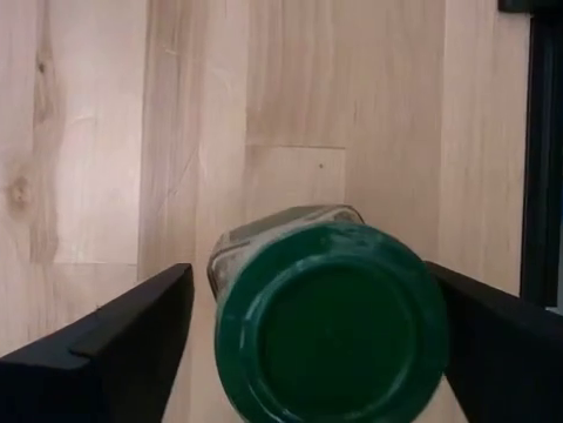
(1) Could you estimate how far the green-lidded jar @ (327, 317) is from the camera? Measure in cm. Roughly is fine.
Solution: 7
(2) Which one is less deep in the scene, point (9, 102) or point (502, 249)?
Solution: point (9, 102)
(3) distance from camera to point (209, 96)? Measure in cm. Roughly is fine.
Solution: 17
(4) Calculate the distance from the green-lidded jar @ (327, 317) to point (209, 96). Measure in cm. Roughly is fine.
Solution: 13
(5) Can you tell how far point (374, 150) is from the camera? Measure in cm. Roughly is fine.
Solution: 18
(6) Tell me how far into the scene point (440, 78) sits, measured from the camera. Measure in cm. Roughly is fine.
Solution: 19
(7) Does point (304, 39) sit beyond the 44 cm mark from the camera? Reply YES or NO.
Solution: NO
